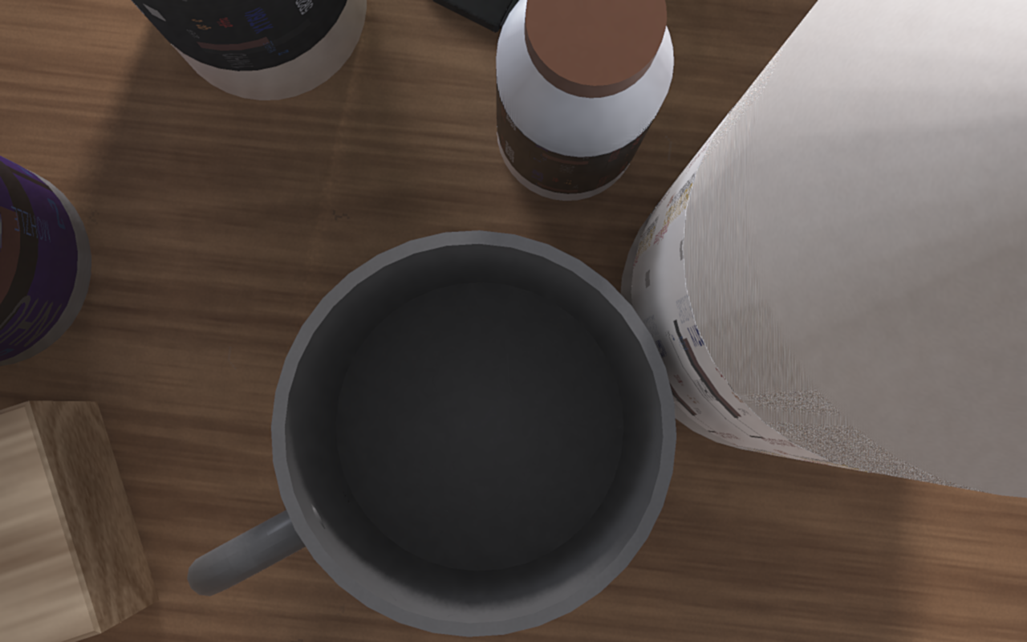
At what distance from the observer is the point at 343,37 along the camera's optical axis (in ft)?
1.418

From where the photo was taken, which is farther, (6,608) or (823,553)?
(823,553)

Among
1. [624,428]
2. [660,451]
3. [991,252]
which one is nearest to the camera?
[991,252]

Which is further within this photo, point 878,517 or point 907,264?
point 878,517

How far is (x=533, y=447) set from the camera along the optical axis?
0.445 metres

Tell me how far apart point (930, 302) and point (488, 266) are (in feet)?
0.687

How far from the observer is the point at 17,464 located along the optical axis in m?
0.380

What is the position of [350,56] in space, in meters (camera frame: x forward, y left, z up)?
(0.455, 0.049, 0.079)

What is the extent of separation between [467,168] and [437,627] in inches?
6.42

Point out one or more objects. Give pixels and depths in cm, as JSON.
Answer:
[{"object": "bottle", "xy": [579, 90], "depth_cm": 32.5}]

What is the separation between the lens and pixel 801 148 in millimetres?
209

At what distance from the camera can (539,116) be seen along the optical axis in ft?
1.156

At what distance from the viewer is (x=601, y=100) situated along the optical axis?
0.338 meters

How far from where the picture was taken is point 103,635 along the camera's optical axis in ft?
1.458

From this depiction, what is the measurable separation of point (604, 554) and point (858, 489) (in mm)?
122

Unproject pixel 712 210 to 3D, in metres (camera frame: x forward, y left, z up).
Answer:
(0.257, -0.034, 0.019)

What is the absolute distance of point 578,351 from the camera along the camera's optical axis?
17.57 inches

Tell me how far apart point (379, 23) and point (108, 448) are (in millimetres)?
149
